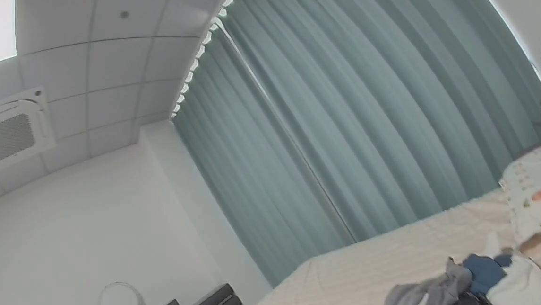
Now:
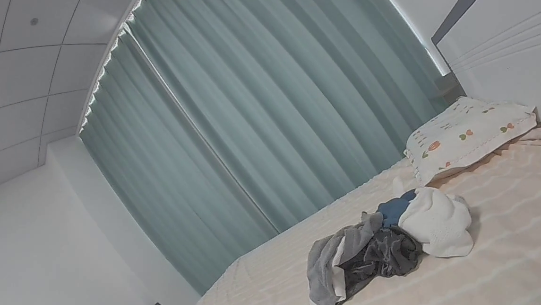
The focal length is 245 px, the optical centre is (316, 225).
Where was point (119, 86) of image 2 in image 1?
[211, 78]
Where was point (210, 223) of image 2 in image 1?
[288, 218]
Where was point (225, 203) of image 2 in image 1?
[305, 202]
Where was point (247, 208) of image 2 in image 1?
[327, 210]
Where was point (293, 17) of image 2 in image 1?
[389, 20]
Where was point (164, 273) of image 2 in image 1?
[238, 256]
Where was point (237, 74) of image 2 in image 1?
[328, 76]
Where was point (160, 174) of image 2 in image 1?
[246, 166]
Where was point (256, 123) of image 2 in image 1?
[345, 128]
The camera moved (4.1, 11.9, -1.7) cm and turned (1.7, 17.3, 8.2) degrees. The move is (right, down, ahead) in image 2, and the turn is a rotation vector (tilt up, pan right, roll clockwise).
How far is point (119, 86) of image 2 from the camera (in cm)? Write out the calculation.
Match in image 1: (211, 78)
Lens distortion: too large to triangulate
Depth ≈ 185.2 cm
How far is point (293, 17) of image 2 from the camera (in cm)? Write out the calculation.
Match in image 1: (389, 20)
Lens distortion: too large to triangulate
Depth ≈ 133.7 cm
